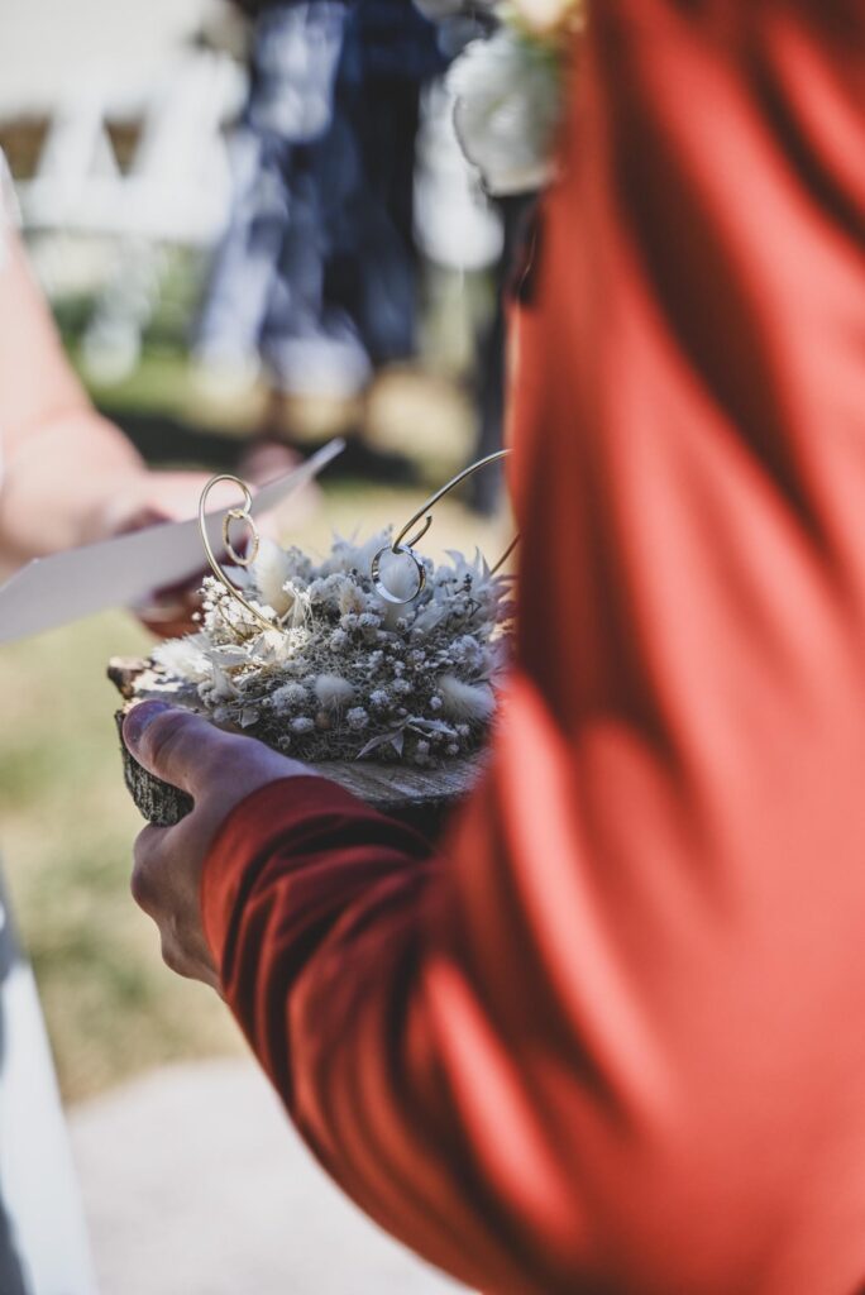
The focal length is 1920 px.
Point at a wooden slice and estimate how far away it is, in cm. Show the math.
Location: (354, 775)
Edges: (118, 730), (460, 799)
Size in pixels = sqrt((460 - 118)^2 + (799 - 730)^2) = 349 px
True size: about 15.6 cm
Depth = focal length * true size / size in pixels = 1920 * 15.6 / 349 = 85.8 cm
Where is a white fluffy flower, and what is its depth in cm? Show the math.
Location: (506, 110)
Edges: (498, 29), (517, 192)
Size in pixels = sqrt((517 - 498)^2 + (192 - 29)^2) = 164 px
True size: about 6.8 cm
Depth = focal length * true size / size in pixels = 1920 * 6.8 / 164 = 79.6 cm
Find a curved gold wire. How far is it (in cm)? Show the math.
Location: (228, 543)
Edges: (218, 477), (266, 629)
Size in pixels = sqrt((266 - 218)^2 + (629 - 477)^2) = 159 px
True size: about 7.9 cm
Depth = focal length * true size / size in pixels = 1920 * 7.9 / 159 = 95.4 cm
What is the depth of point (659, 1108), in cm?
59.5
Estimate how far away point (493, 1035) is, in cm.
60.9
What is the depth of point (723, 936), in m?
0.588
